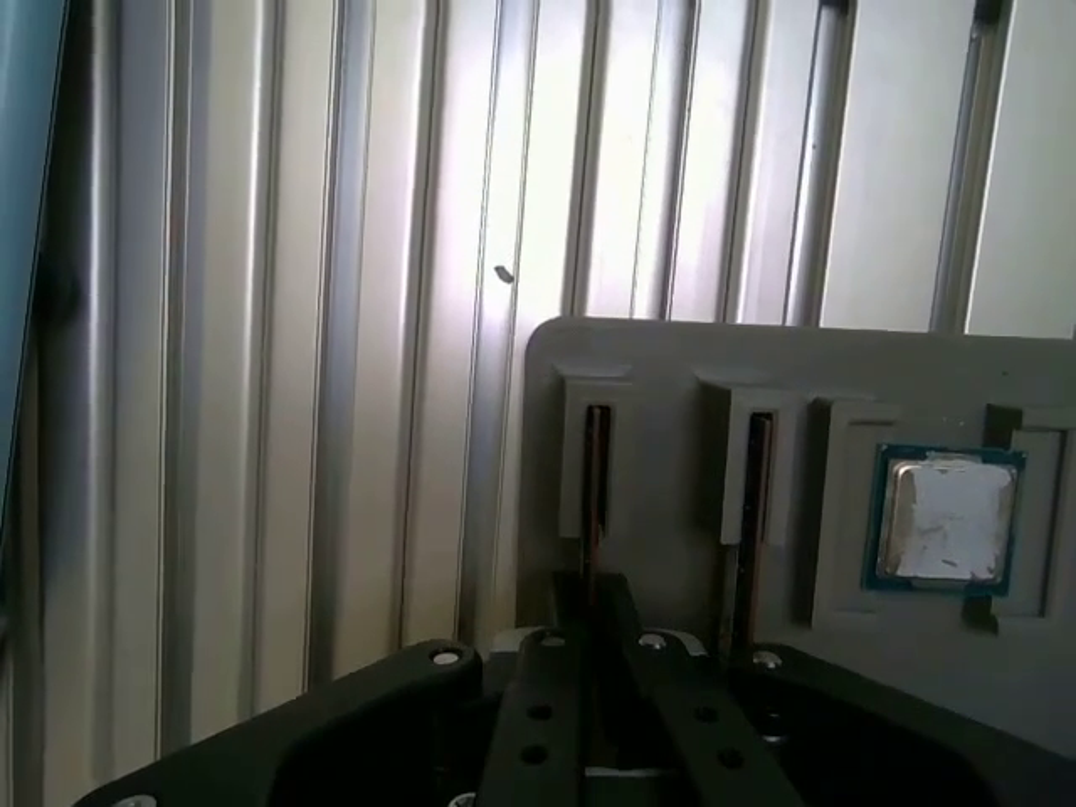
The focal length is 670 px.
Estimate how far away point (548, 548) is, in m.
0.169
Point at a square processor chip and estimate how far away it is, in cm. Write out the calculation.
Position in the image: (944, 505)
Edge pixels: (936, 589), (952, 449)
Apparent span = sqrt((952 - 936)^2 + (589 - 449)^2) = 141 px
Real span ≈ 3.5 cm
Depth = focal length * real span / apparent span = 670 * 3.5 / 141 = 16.6 cm
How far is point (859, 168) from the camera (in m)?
0.169
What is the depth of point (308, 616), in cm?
17.8
